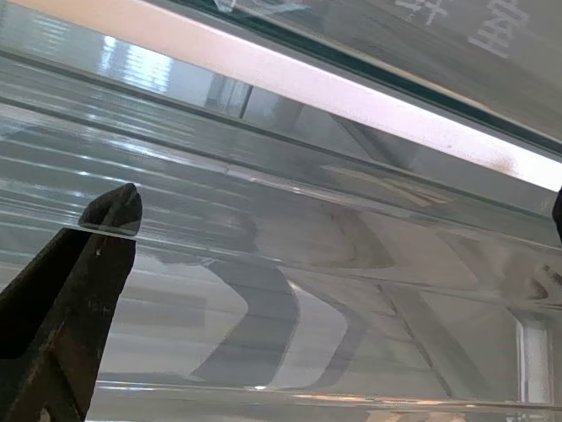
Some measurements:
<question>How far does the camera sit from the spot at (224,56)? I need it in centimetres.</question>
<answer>10.4 cm</answer>
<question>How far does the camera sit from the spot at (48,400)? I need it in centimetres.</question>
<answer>7.9 cm</answer>
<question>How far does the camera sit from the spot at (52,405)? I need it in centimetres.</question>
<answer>8.0 cm</answer>
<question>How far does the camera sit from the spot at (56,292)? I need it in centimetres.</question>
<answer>9.4 cm</answer>
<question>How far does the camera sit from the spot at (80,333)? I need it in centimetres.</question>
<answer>9.0 cm</answer>
